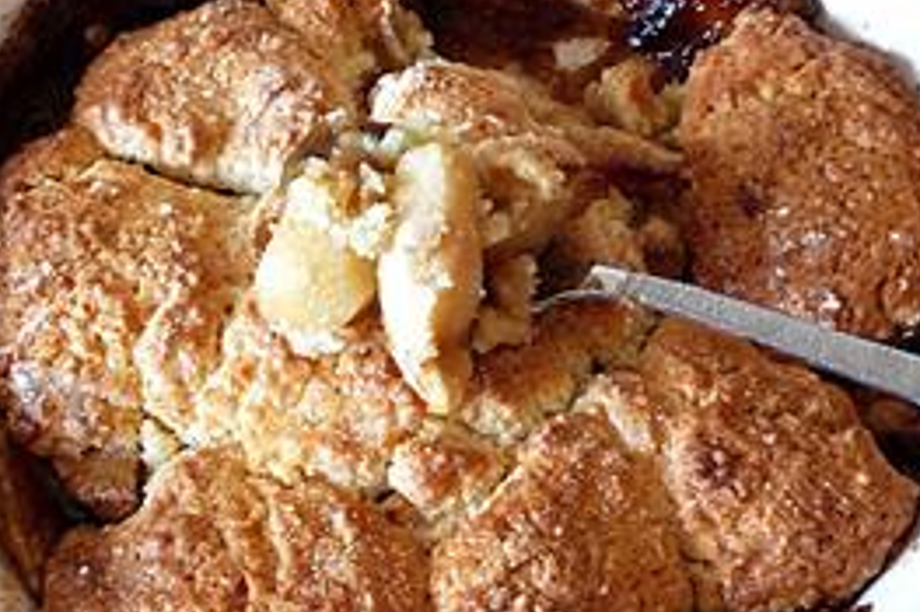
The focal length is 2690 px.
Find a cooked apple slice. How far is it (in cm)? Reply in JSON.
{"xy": [432, 271], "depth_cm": 56.0}
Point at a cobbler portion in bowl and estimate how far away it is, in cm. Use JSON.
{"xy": [386, 326], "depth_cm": 57.6}
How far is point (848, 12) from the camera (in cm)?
64.0
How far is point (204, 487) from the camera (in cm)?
57.4
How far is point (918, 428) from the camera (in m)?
0.590
